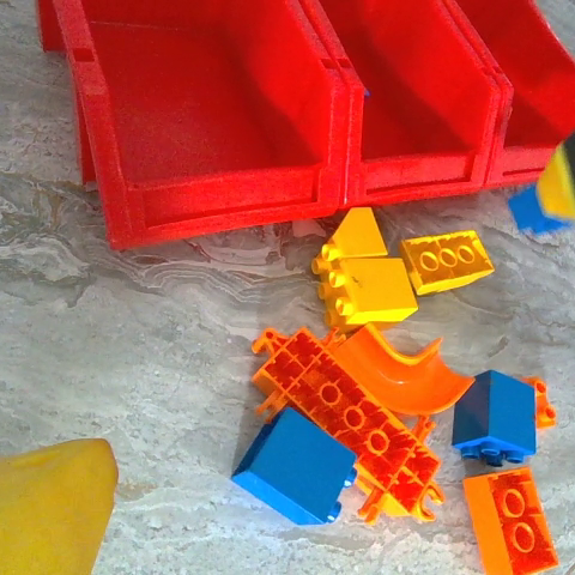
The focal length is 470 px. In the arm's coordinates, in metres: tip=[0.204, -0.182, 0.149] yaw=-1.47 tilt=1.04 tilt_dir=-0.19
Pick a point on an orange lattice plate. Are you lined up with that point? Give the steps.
Orange lattice plate: pixel (353, 419)
Going straight down, the gripper lands at: (210, 515)
Offset right in the picture ≈ 0.060 m
Offset up in the picture ≈ 0.042 m
Picture right, in the arm's axes = (cos(yaw), sin(yaw)) = (cos(-1.47), sin(-1.47)) = (0.101, -0.995)
Picture up, in the arm's axes = (-sin(yaw), cos(yaw)) = (0.995, 0.101)
Move = offset right · picture right + offset up · picture up = 0.060 · (0.101, -0.995) + 0.042 · (0.995, 0.101) = (0.048, -0.055) m
Goal = tip + move = (0.204, -0.182) + (0.048, -0.055) = (0.252, -0.237) m
Distance to move = √(0.048² + (-0.055)²) = 0.073 m
Lined up (within 0.02 m)? 0.073 ≥ 0.02, so no
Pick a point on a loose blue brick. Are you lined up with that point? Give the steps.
Loose blue brick: pixel (298, 465)
Going straight down, the gripper lands at: (210, 515)
Offset right in the picture ≈ 0.028 m
Offset up in the picture ≈ 0.017 m
Picture right, in the arm's axes = (cos(yaw), sin(yaw)) = (cos(-1.47), sin(-1.47)) = (0.101, -0.995)
Picture up, in the arm's axes = (-sin(yaw), cos(yaw)) = (0.995, 0.101)
Move = offset right · picture right + offset up · picture up = 0.028 · (0.101, -0.995) + 0.017 · (0.995, 0.101) = (0.020, -0.026) m
Goal = tip + move = (0.204, -0.182) + (0.020, -0.026) = (0.224, -0.208) m
Distance to move = √(0.020² + (-0.026)²) = 0.033 m
Lined up (within 0.02 m)? 0.033 ≥ 0.02, so no
